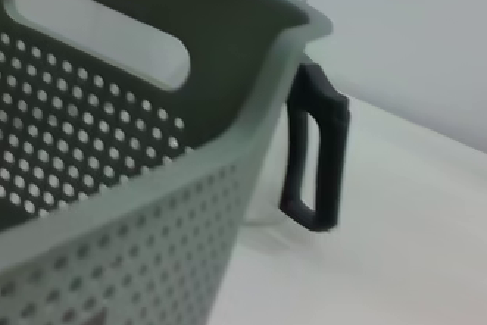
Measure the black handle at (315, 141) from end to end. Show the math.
True size: about 10.6 cm
Endpoints: (310, 229), (321, 68)
Apparent size = sqrt((321 - 310)^2 + (229 - 68)^2) = 161 px
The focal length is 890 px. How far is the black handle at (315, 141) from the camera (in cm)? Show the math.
Distance = focal length * true size / apparent size = 890 * 10.6 / 161 = 58.6 cm
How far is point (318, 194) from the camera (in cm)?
58.0
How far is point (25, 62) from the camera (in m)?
0.468
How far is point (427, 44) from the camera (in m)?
0.945
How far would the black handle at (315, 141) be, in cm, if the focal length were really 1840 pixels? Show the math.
Distance = focal length * true size / apparent size = 1840 * 10.6 / 161 = 121.1 cm
